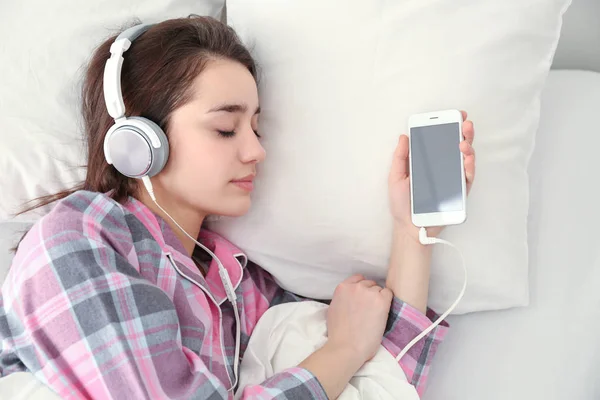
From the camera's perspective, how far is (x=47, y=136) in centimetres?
123

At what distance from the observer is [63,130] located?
1.24 meters

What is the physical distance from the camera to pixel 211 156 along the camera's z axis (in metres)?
1.03

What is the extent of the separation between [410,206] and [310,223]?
202 mm

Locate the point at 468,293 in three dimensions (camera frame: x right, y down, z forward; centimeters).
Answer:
(32, 18, 111)

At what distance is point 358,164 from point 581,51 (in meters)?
0.71

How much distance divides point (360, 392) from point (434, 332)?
18 cm

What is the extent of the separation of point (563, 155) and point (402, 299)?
1.43 ft

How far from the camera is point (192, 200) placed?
108 centimetres

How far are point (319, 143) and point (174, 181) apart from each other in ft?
0.93

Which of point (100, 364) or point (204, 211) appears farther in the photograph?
point (204, 211)

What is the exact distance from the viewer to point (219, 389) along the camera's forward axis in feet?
3.00

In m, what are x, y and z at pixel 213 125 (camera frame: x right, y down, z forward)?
(-0.16, -0.13, 1.03)

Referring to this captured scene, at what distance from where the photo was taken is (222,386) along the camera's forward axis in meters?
0.93

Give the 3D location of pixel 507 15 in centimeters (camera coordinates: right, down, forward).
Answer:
(38, -33, 104)

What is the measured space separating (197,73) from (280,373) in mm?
555

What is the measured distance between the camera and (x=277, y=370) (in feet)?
3.54

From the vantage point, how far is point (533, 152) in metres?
1.17

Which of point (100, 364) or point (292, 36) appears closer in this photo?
point (100, 364)

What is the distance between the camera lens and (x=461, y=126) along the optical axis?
3.30ft

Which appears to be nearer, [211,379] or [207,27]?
[211,379]
